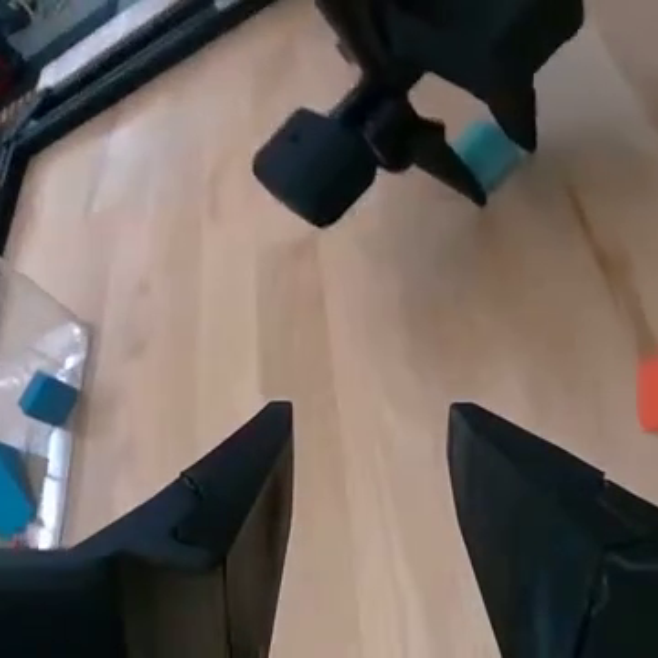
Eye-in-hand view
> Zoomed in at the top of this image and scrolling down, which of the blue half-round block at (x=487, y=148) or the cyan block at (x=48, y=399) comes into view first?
The blue half-round block
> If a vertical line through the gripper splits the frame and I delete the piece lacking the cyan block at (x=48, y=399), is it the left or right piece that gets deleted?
Right
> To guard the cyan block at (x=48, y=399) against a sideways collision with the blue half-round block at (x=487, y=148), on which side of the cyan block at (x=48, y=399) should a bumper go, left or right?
Right
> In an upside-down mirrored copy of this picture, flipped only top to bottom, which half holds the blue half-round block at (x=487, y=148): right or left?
Right
